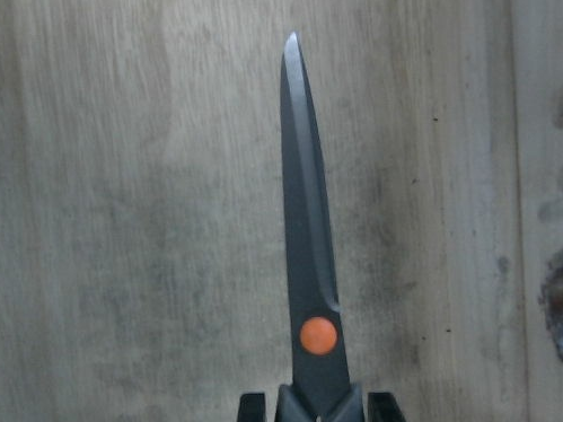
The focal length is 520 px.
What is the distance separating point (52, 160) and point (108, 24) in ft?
0.172

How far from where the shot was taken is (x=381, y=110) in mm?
206

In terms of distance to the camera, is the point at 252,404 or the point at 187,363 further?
the point at 187,363

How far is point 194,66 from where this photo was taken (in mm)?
193

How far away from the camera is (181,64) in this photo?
7.58 inches

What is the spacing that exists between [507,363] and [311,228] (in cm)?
9.4

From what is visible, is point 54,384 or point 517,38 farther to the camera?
point 54,384

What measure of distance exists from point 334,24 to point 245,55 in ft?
0.118

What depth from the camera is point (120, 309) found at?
195mm

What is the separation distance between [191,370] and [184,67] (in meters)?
0.114

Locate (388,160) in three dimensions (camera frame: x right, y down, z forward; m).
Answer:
(0.042, -0.020, 0.208)

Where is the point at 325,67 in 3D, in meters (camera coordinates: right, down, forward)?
(0.017, -0.054, 0.201)

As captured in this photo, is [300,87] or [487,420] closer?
[300,87]

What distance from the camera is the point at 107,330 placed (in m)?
0.194

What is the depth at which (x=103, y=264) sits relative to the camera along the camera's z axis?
193 mm

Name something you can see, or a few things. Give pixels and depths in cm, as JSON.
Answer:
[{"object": "scissors", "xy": [309, 244], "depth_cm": 14.6}]

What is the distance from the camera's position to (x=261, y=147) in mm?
199

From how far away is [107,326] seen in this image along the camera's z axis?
0.194m
